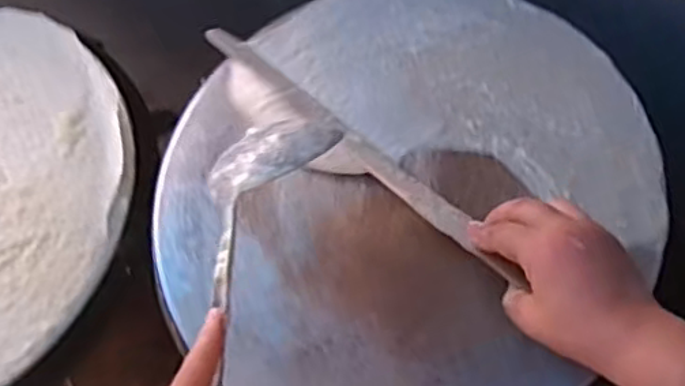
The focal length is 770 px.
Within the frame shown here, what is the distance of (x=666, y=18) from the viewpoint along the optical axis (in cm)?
72.0

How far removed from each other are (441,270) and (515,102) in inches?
5.85

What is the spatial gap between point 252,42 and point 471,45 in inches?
7.11

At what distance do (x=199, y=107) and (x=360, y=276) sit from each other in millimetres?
202

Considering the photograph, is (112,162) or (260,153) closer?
(260,153)

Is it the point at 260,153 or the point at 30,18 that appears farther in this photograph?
the point at 30,18

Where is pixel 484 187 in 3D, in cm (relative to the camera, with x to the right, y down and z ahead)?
(10.3, -0.4, 55.2)

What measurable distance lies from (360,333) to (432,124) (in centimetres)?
16.6

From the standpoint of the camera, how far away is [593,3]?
73.3cm

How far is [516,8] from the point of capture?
621mm

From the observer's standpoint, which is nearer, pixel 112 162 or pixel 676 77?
pixel 112 162

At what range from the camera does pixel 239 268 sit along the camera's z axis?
565mm

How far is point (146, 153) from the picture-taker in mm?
642

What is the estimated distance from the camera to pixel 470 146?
56.8 cm

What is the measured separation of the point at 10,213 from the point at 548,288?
41.6 centimetres

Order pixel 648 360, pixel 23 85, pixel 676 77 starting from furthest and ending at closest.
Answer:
pixel 676 77, pixel 23 85, pixel 648 360

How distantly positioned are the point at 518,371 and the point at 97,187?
1.148ft

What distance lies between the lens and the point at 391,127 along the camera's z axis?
0.585 meters

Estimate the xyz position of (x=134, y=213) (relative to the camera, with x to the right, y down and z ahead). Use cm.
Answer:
(-16.2, 1.6, 61.8)

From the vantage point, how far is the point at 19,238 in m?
0.607

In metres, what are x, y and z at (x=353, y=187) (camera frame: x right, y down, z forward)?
(0.009, -0.004, 0.567)

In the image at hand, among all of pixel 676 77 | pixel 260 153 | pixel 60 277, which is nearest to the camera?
pixel 260 153

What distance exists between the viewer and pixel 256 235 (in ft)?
1.879
